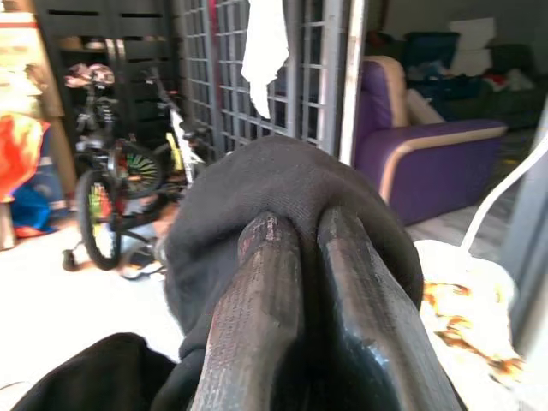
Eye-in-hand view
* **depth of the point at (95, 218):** 144 centimetres
